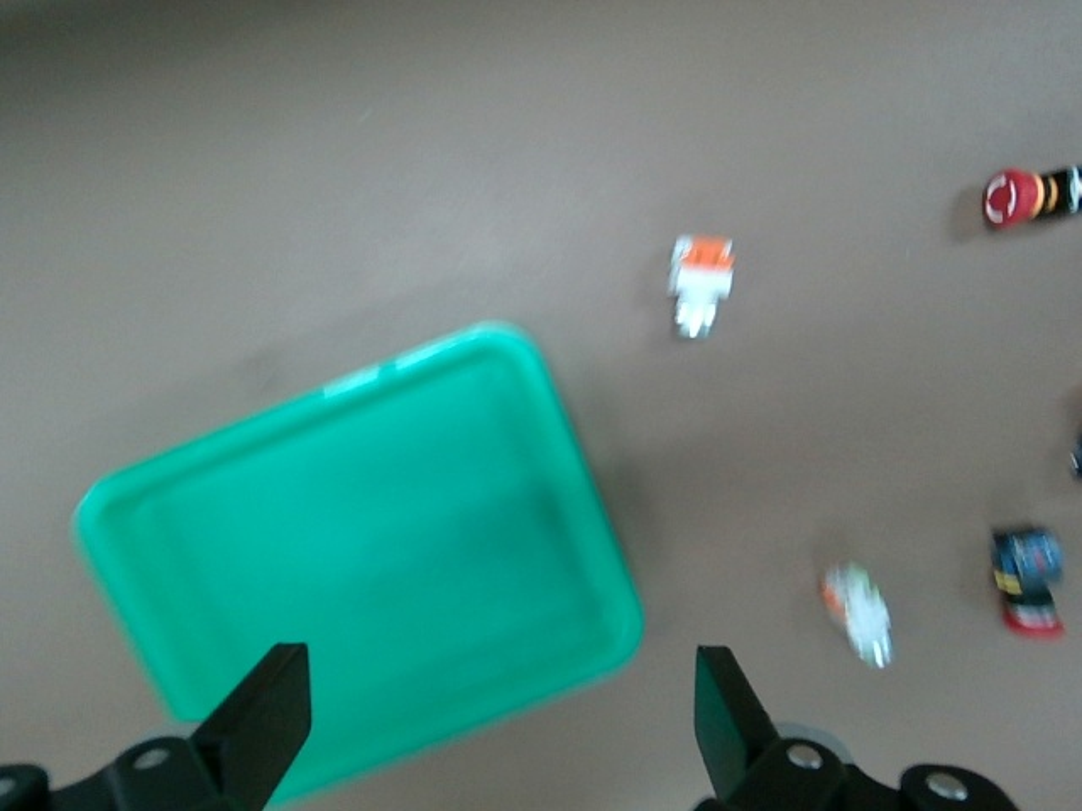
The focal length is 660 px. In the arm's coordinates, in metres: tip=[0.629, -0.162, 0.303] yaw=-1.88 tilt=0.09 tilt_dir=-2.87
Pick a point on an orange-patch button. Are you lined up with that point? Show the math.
Orange-patch button: at (700, 279)
Going straight down, the gripper lands at: (511, 430)
Offset right in the picture ~ 0.133 m
Offset up in the picture ~ 0.104 m
Picture right, in the arm's axes = (cos(yaw), sin(yaw)) = (cos(-1.88), sin(-1.88)) = (-0.304, -0.953)
Picture up, in the arm's axes = (-sin(yaw), cos(yaw)) = (0.953, -0.304)
Move = offset right * picture right + offset up * picture up = 0.133 * (-0.304, -0.953) + 0.104 * (0.953, -0.304) = (0.059, -0.158) m
New position = tip + move = (0.629, -0.162) + (0.059, -0.158) = (0.688, -0.320) m
Length of the move = sqrt(0.059**2 + (-0.158)**2) = 0.169 m
Lined up (within 0.02 m)? 0.169 >= 0.02, so no
